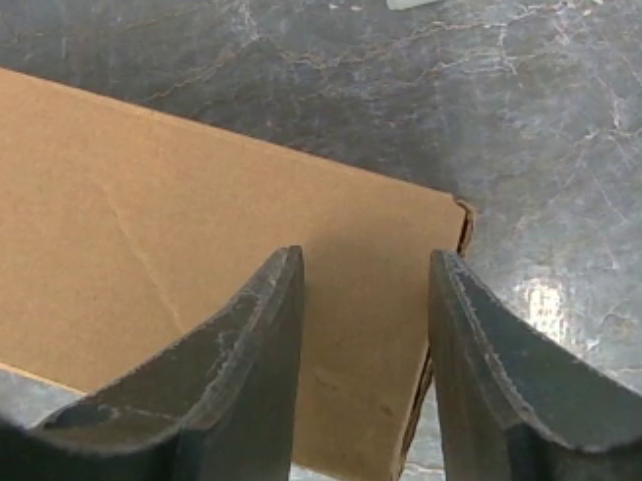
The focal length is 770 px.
### To move the plain brown corrugated cardboard box located at [40, 228] away from the middle of the image, do I slide it left or right?
Left.

### Pulling the plain brown corrugated cardboard box located at [40, 228] to centre it in the picture: is the leading edge its right or left side?
Right.

